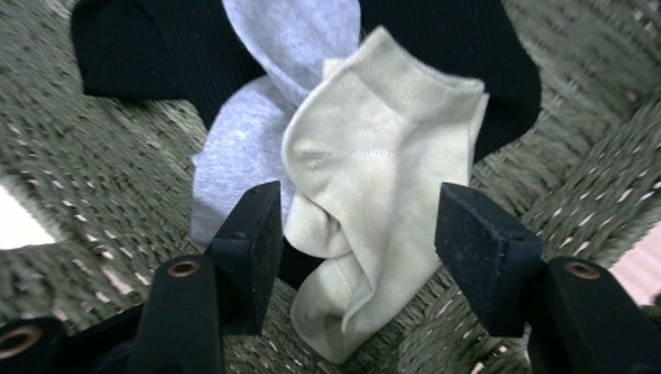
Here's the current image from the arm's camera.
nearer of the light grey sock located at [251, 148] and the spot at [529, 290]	the spot at [529, 290]
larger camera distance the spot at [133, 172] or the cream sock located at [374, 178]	the spot at [133, 172]
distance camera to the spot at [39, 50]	0.204 m
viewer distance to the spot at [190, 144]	0.199 m
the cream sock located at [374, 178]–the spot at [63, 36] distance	0.206 m
